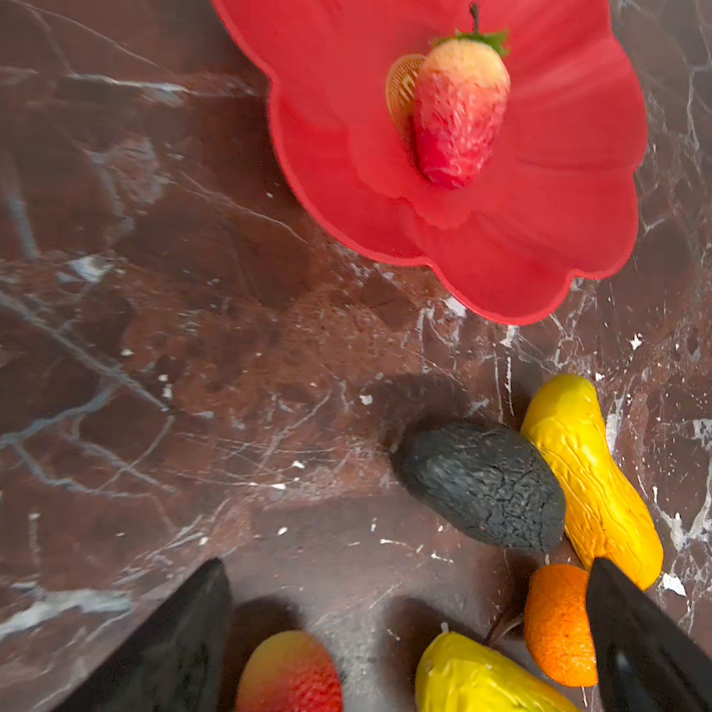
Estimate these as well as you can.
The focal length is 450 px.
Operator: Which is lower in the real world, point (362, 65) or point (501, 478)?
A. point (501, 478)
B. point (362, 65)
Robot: B. point (362, 65)
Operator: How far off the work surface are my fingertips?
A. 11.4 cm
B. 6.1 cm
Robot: A. 11.4 cm
